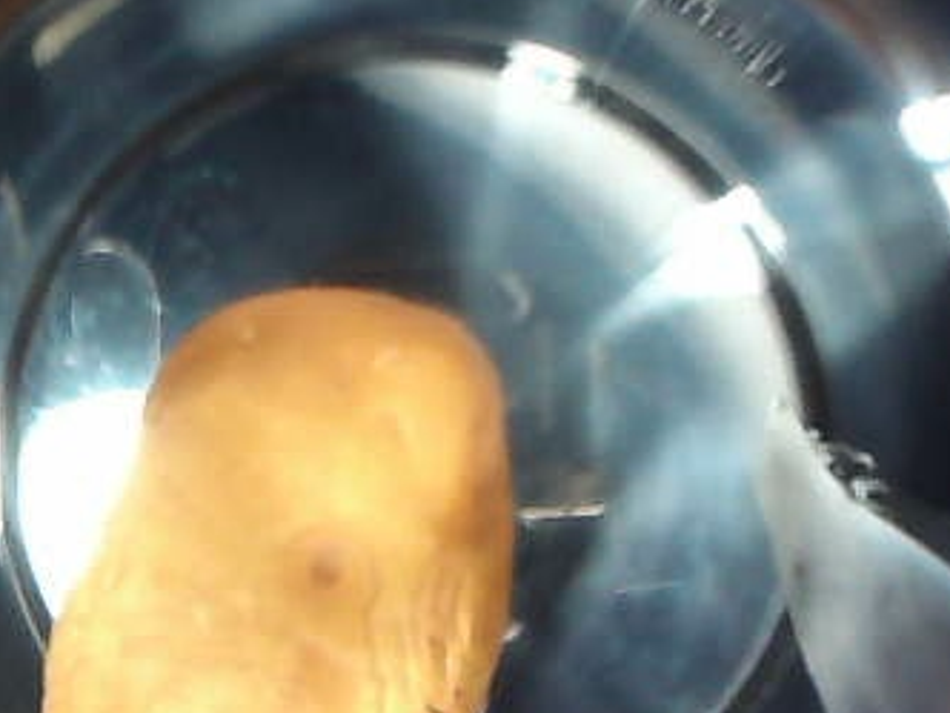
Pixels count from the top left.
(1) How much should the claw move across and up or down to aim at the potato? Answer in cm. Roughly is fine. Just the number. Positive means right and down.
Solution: [0, 2]
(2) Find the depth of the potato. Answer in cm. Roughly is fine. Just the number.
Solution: 14
